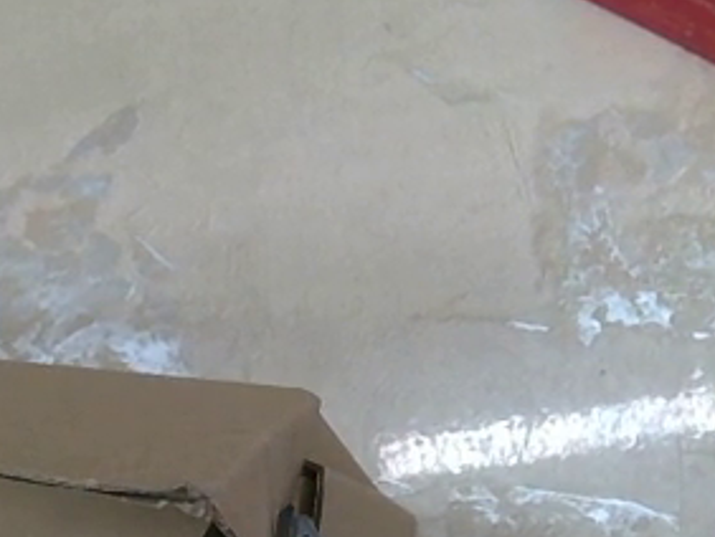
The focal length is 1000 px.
Now find how far the spot at [574, 434] is from the spot at [404, 426]. Use cm. Return JSON. -> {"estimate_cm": 5.5}
When you look at this photo, can you tell me which of the two, the spot at [574, 434] or the spot at [74, 173], is positioned farther away from the camera that took it? Return JSON. -> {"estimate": "spot at [74, 173]"}
So how far away from us is the spot at [708, 173] in this picture? Use cm. Return JSON. -> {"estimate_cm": 34.4}
Please tell me the depth of the spot at [366, 54] as seen from the camera. Use cm. Return JSON. -> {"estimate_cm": 37.6}
